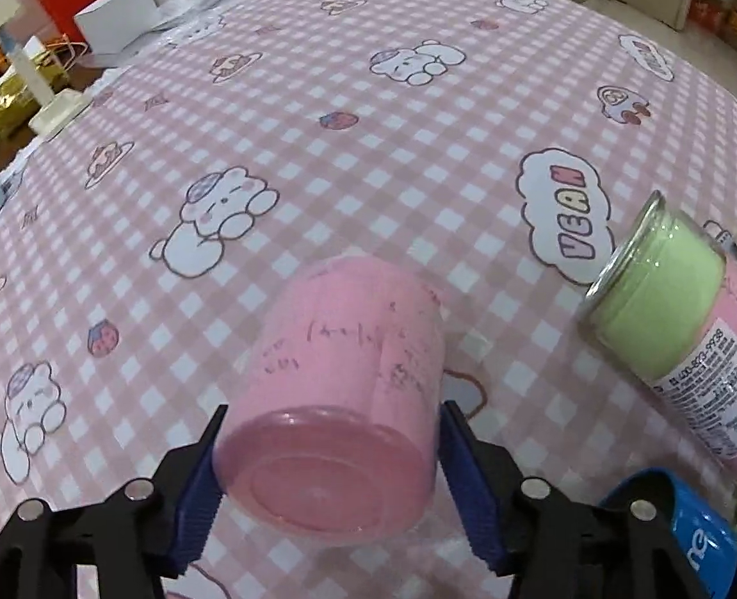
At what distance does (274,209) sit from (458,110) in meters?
0.140

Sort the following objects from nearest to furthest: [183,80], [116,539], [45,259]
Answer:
[116,539] < [45,259] < [183,80]

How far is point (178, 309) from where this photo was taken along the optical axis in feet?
0.611

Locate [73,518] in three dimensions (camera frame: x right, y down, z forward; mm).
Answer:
(-62, 47, 56)

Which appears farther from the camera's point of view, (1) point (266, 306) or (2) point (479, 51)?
(2) point (479, 51)

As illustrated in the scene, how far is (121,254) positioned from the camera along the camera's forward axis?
0.208 metres

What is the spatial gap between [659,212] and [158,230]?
0.842 feet

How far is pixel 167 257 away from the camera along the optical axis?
203 millimetres

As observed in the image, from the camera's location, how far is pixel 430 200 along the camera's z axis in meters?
0.204

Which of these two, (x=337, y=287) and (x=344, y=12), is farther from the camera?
(x=344, y=12)

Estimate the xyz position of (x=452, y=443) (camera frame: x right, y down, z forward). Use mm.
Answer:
(23, 38, 98)

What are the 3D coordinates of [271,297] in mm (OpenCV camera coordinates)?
(-46, -1, 185)

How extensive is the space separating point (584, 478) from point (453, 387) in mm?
72

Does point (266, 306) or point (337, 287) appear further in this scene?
point (266, 306)

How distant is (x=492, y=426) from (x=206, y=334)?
0.449 ft

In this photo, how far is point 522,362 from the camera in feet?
0.527

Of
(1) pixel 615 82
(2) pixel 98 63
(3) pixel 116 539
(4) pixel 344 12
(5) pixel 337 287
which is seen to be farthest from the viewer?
(2) pixel 98 63

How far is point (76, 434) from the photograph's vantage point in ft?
0.514

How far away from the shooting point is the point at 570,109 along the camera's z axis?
23.7 cm

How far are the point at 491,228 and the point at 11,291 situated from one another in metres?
0.335

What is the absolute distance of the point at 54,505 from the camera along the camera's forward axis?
0.138 meters

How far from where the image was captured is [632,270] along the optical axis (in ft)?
0.379

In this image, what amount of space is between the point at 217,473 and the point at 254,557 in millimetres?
78
